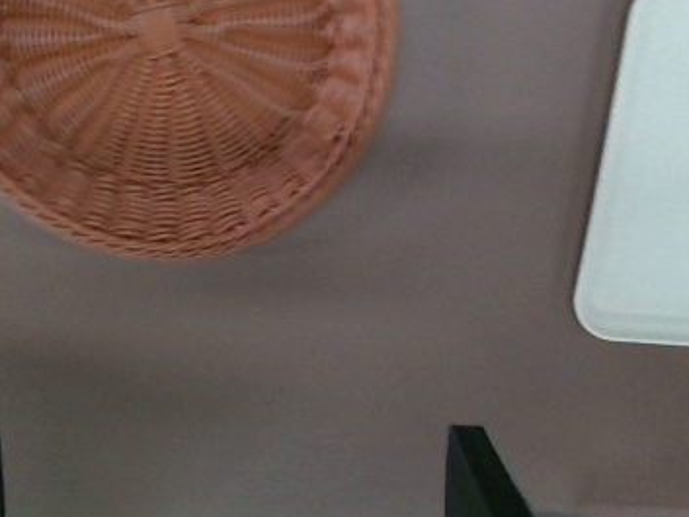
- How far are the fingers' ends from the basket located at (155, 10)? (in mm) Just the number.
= 375
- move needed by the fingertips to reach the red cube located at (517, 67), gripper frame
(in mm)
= No red cube in this image.
